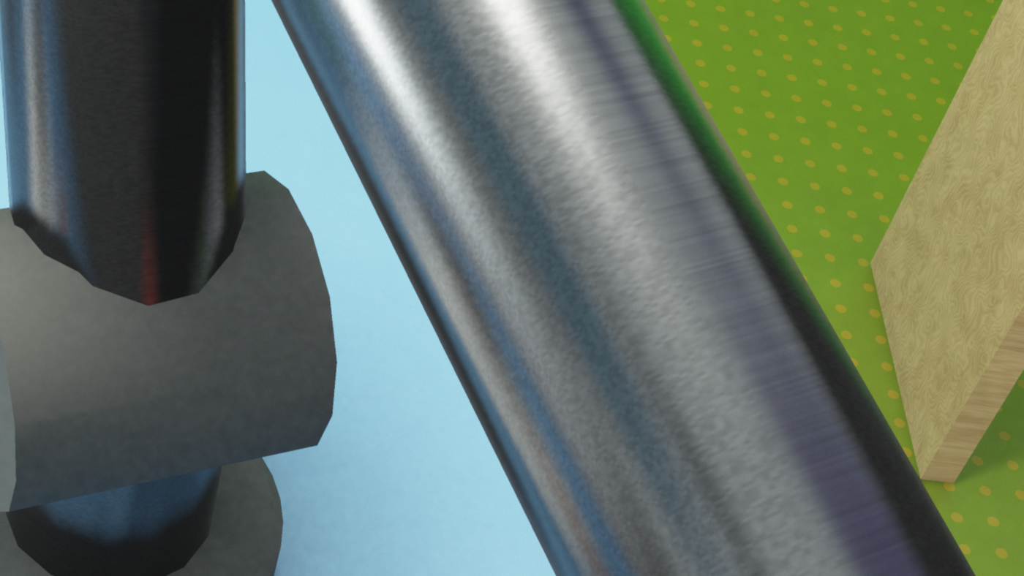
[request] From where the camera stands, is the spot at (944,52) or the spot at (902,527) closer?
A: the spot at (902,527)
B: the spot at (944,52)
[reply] A: the spot at (902,527)
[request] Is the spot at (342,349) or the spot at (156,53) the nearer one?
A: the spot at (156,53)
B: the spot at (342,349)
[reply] A: the spot at (156,53)
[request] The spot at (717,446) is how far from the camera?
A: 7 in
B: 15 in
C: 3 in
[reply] B: 15 in
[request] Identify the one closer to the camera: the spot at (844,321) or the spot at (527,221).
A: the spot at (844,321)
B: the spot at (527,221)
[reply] B: the spot at (527,221)
